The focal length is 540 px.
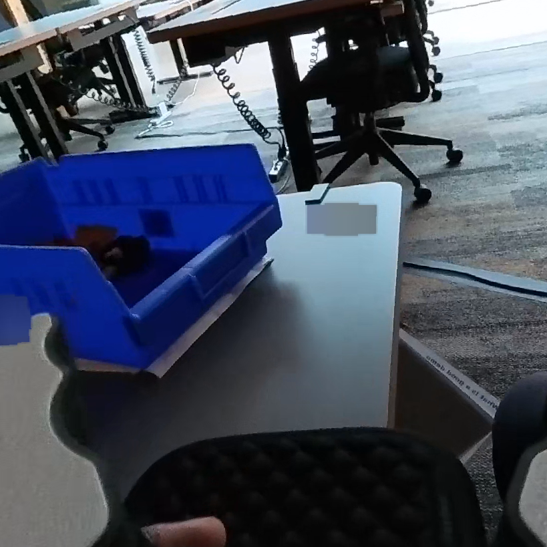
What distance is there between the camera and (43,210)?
627mm

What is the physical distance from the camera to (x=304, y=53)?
15.835ft

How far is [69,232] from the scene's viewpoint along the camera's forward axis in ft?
2.133

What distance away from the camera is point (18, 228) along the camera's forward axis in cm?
60.3

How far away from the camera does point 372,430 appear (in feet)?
0.916

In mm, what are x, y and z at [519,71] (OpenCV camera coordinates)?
(1501, -1197, 3281)

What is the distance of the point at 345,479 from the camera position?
0.838 ft

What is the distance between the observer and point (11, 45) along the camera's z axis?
2.690 meters

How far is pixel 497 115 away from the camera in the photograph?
2720 mm

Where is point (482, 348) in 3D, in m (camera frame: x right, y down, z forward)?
(0.531, 0.193, 1.299)

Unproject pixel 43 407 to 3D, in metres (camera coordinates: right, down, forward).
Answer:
(-0.038, 0.023, 0.092)

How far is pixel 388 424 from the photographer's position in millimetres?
308
